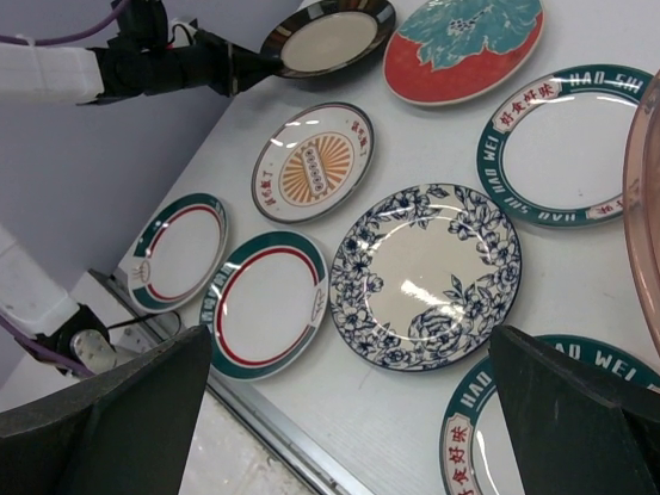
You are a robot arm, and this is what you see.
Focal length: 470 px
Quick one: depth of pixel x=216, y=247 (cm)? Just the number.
70.0

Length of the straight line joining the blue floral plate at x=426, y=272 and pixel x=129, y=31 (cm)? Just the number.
47.7

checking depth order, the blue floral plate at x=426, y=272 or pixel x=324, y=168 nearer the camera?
blue floral plate at x=426, y=272

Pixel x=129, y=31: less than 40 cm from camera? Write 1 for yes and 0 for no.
0

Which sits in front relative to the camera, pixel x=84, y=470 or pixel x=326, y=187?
pixel x=84, y=470

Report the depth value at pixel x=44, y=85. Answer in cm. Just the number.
52.0

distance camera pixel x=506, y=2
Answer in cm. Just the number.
60.7

